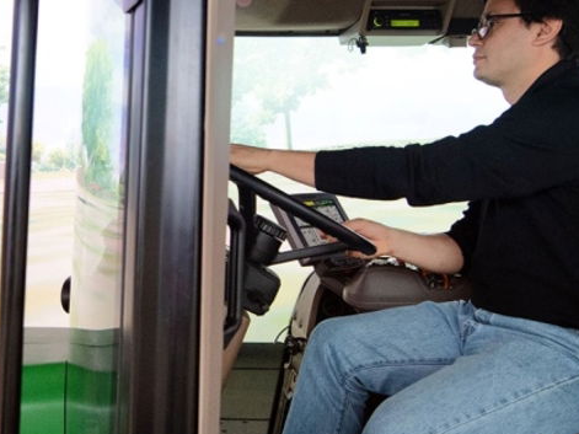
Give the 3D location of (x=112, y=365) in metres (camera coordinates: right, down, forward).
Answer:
(-0.25, 0.21, 1.01)

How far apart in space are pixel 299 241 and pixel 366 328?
26 cm

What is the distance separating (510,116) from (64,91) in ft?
3.05

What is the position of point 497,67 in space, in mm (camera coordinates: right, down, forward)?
(459, -354, 1780)

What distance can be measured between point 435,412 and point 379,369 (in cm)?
33

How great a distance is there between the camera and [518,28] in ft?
5.64

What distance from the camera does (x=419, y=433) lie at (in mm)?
1461

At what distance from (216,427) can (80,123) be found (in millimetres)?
562

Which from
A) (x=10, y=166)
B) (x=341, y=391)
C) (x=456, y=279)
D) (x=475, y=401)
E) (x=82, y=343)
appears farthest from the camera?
(x=456, y=279)

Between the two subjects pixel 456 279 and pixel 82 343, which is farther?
pixel 456 279

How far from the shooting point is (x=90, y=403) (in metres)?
1.14

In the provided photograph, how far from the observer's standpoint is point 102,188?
1086 mm

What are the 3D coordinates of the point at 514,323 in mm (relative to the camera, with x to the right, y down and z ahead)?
(458, 218, 1743)

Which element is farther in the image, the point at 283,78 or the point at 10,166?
the point at 283,78

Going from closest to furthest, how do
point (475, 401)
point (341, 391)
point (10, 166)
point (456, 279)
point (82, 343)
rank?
point (10, 166) → point (82, 343) → point (475, 401) → point (341, 391) → point (456, 279)

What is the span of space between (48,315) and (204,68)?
5.93 ft

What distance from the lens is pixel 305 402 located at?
1849 millimetres

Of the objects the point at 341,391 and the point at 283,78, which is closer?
the point at 341,391

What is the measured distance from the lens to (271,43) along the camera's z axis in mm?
2657

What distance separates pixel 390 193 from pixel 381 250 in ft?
1.00

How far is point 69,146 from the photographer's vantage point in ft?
4.23

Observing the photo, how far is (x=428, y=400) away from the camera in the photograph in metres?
1.50

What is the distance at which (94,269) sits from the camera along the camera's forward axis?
116cm
